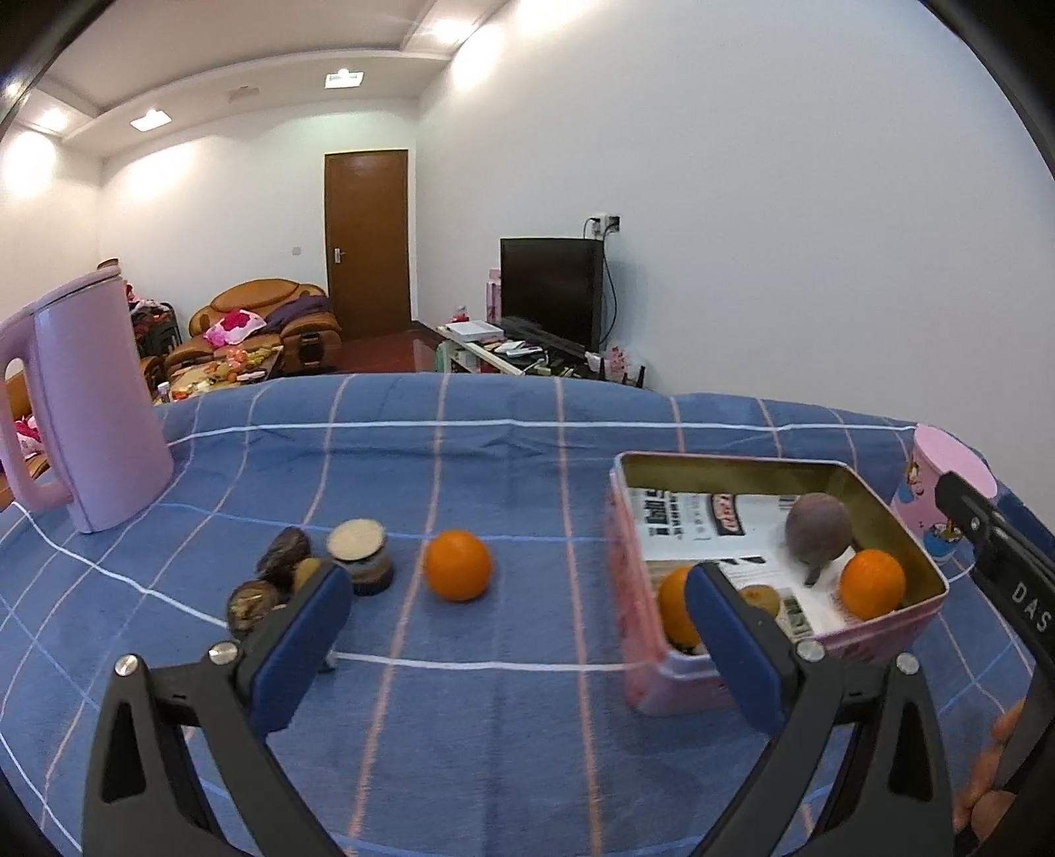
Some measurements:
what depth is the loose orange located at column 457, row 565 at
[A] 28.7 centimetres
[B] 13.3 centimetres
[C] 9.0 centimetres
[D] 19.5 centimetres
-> D
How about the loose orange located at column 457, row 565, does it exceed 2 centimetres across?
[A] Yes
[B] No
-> A
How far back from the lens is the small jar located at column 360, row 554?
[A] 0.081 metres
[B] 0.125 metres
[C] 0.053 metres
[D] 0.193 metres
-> D
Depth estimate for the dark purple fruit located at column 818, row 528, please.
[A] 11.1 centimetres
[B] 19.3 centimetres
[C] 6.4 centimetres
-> B
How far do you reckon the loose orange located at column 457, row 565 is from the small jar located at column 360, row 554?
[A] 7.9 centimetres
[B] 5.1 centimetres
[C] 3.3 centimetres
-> B
